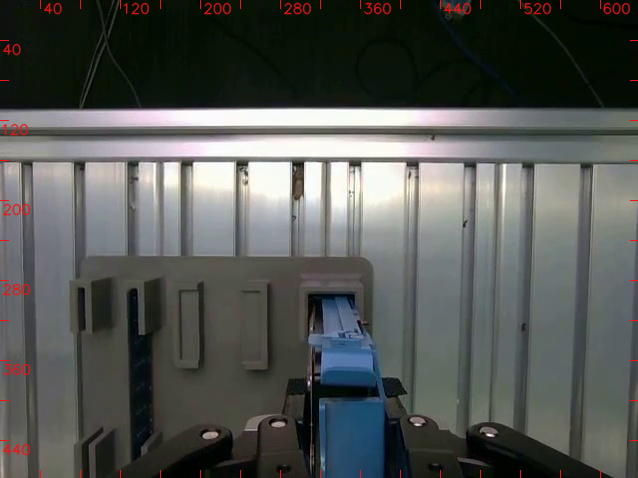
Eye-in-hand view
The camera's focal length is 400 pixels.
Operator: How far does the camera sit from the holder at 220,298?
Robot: 27.6 cm.
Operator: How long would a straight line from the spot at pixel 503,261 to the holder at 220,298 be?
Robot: 20.0 cm.
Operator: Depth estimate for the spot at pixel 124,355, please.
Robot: 28.2 cm.
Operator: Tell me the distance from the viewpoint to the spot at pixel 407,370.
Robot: 28.3 cm.
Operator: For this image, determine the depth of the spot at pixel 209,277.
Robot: 27.6 cm.
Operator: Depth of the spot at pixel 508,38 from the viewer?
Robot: 107.1 cm.
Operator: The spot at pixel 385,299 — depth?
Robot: 28.1 cm.
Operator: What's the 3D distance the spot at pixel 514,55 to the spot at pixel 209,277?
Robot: 114.2 cm.
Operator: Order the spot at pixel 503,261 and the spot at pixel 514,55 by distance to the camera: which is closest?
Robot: The spot at pixel 503,261.
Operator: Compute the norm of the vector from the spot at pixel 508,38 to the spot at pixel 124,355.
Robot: 121.5 cm.
